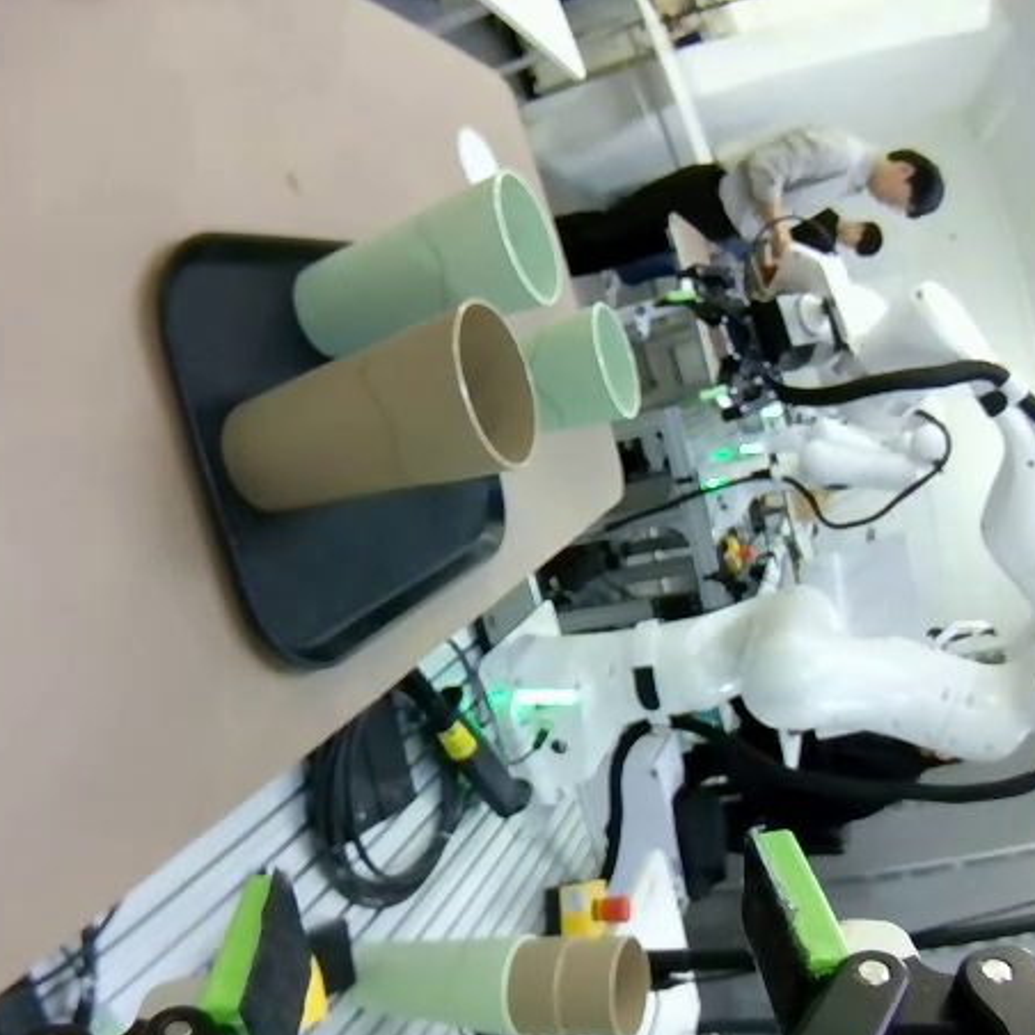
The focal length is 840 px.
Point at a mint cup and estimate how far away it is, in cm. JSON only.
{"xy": [484, 246], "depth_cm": 44.8}
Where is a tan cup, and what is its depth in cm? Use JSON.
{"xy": [431, 406], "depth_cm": 37.4}
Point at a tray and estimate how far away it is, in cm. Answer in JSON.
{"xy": [330, 573], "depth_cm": 51.3}
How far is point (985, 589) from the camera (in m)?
4.534
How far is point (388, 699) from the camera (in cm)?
76.6
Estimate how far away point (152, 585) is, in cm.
38.7
